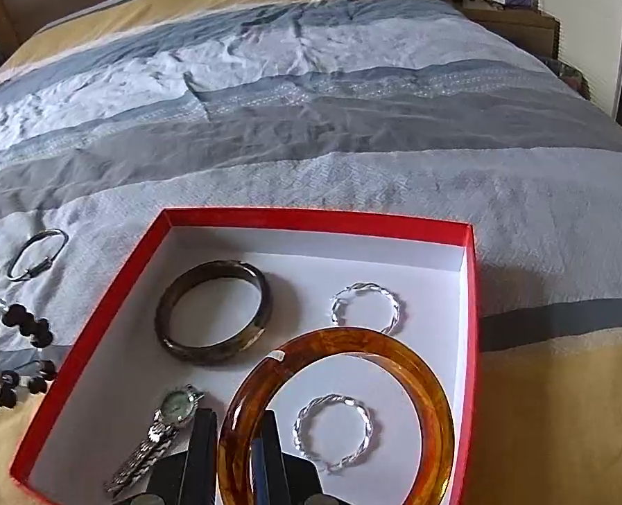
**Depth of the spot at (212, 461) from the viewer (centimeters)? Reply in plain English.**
It's 8.7 centimeters away.

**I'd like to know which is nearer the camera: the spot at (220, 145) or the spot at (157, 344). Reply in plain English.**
The closer one is the spot at (157, 344).

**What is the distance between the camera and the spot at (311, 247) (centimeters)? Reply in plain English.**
Its depth is about 27.6 centimeters.

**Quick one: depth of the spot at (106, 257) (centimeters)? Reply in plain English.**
31.0 centimeters, roughly.

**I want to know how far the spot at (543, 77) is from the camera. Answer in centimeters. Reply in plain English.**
Its depth is about 51.4 centimeters.

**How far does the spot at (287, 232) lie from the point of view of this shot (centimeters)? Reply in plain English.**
Estimated at 27.4 centimeters.

